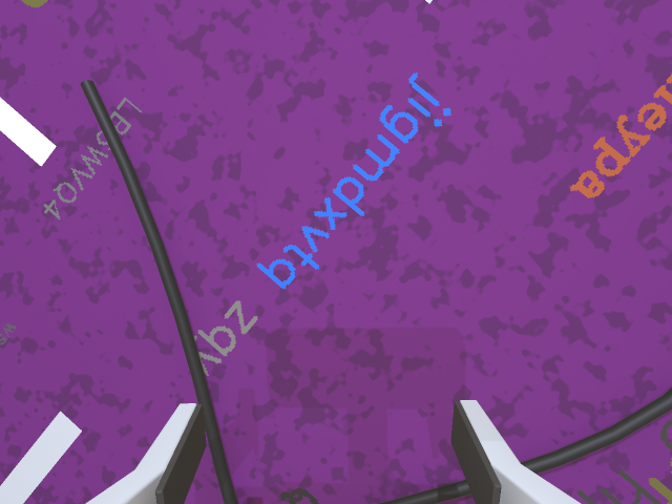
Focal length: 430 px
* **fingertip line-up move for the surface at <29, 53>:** Left: 4.7in and up: 4.1in.
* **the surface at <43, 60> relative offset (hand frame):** Left: 4.5in, up: 4.0in and forward: 3.6in.
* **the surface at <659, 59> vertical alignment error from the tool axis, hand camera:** Up: 3.9in.
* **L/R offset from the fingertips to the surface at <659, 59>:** Right: 4.5in.
